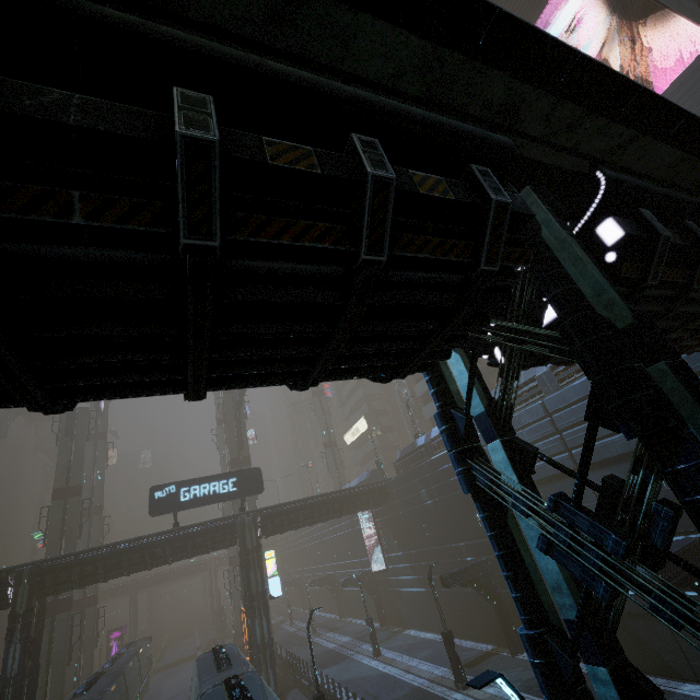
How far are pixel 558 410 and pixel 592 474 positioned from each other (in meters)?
3.21

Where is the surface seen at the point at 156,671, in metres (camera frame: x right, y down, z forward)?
(-28.53, 47.44, 51.72)

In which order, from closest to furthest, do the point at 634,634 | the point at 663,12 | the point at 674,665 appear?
the point at 674,665 → the point at 634,634 → the point at 663,12

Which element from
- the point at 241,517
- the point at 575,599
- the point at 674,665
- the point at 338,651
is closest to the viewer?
the point at 575,599

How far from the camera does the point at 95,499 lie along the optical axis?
41.4 metres

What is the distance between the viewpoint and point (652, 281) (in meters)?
4.86

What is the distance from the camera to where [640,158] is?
17.6 feet

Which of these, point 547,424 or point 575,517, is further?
point 547,424

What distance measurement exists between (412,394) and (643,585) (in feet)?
149

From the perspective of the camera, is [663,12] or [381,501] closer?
[381,501]

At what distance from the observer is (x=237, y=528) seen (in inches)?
1171

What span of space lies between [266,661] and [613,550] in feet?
105

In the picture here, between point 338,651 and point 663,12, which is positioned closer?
point 338,651

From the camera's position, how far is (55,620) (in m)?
28.1

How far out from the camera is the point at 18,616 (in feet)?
68.9

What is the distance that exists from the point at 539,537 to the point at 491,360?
371cm

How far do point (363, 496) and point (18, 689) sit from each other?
953 inches

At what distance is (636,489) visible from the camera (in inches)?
167

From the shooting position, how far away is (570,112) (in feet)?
14.2

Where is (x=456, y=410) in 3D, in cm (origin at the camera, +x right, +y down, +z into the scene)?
(172, 98, 563)

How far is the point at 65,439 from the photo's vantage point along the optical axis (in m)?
34.6

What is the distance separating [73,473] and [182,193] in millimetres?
42220

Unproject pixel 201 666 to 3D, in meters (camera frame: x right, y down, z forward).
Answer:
(-8.12, 17.36, 19.19)
